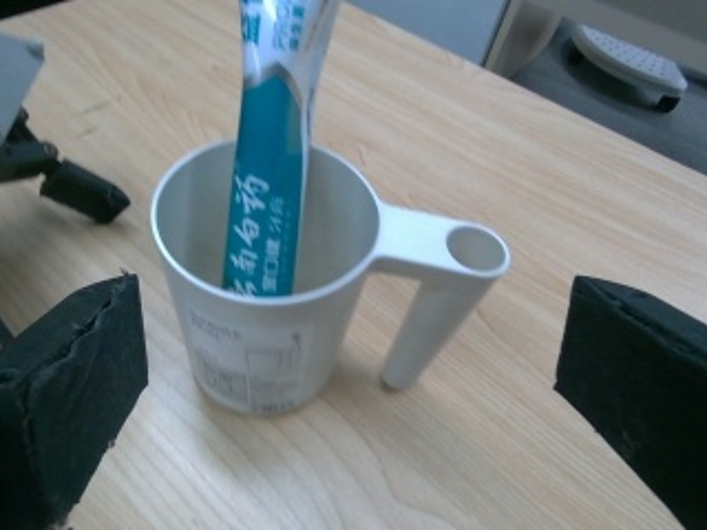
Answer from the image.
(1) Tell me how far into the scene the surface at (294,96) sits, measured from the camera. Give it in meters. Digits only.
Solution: 0.146
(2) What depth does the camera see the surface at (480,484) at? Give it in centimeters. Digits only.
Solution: 21.1
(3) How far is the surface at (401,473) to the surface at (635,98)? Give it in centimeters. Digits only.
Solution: 195.6
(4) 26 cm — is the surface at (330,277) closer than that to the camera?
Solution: yes
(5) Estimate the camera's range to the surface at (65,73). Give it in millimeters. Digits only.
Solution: 340
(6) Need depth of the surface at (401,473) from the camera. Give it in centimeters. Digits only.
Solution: 20.7
